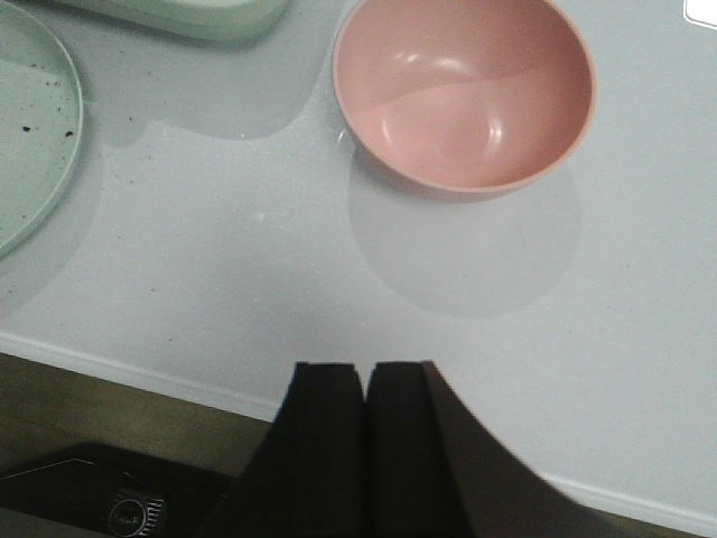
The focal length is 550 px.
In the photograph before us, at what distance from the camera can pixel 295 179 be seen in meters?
0.33

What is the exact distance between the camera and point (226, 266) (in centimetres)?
31.0

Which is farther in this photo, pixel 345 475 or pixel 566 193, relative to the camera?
pixel 566 193

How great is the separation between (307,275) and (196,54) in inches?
6.33

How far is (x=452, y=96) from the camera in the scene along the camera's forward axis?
0.33 metres

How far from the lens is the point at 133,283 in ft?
1.00

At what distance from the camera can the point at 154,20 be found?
0.31 m

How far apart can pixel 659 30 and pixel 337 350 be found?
301 mm

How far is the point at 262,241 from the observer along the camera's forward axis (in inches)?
12.44

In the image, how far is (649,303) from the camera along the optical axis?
314 millimetres

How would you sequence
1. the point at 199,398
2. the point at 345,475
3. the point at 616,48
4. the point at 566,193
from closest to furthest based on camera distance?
the point at 345,475 → the point at 199,398 → the point at 566,193 → the point at 616,48

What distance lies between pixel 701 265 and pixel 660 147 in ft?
0.25

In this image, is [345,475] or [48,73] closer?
[345,475]

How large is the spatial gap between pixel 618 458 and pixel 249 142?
0.882 feet

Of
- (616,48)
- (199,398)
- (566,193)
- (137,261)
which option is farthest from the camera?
(616,48)

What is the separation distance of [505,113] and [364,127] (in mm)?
82

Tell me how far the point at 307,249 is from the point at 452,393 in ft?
0.74

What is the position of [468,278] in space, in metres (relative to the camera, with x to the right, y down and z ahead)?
(0.065, 0.013, 0.313)

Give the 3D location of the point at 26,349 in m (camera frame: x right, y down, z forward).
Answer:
(-0.172, 0.049, 0.292)

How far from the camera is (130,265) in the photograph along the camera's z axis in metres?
0.31

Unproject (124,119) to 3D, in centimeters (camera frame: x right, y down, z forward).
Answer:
(-13.8, -8.2, 33.3)

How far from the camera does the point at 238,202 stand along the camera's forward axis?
1.057ft

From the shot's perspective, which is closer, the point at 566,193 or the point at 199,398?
the point at 199,398
